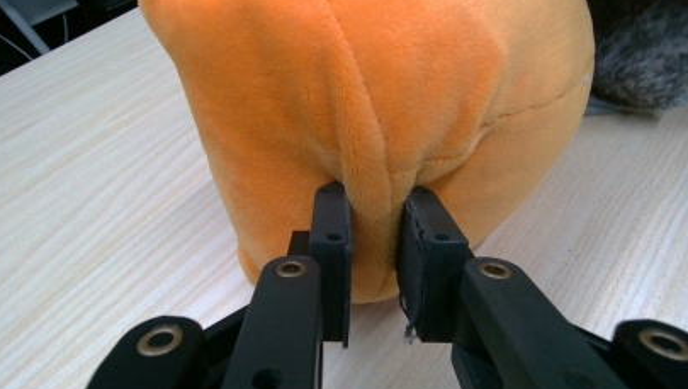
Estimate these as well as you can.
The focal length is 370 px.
1. Checking: how far is the surface at [456, 306] from my camera right now in millimeters? Number only.
78
2. need distance the surface at [191, 216] to the surface at [456, 306]
(Unit: millimeters) Number only.
147
3. I'd like the distance from the camera to the surface at [34, 107]. (Unit: millimeters) Number only.
281
4. I need to know which is nearer the camera, the surface at [391, 39] or the surface at [191, 216].
surface at [391, 39]
5. How far from the camera would you say the surface at [252, 38] is in millimeters? Number only.
81
